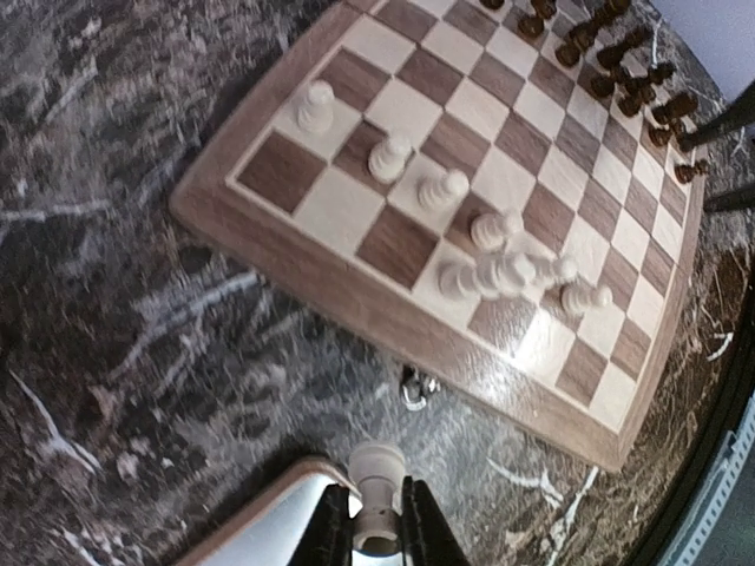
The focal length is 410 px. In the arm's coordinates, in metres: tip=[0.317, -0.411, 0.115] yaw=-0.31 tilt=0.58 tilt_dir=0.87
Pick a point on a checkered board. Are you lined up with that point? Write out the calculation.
Checkered board: pixel (484, 99)
Going straight down, the gripper lands at: (325, 419)
Error right in the picture ≈ 0.080 m
Error up in the picture ≈ 0.162 m
Picture right, in the arm's axes = (cos(yaw), sin(yaw)) = (cos(-0.31), sin(-0.31)) = (0.952, -0.305)
Picture up, in the arm's axes = (-sin(yaw), cos(yaw)) = (0.305, 0.952)
Move = error right · picture right + error up · picture up = 0.080 · (0.952, -0.305) + 0.162 · (0.305, 0.952) = (0.126, 0.130) m
New position = tip + move = (0.317, -0.411) + (0.126, 0.130) = (0.443, -0.281) m
Length of the move = √(0.126² + 0.130²) = 0.181 m
Lined up (within 0.02 m)? 0.181 ≥ 0.02, so no
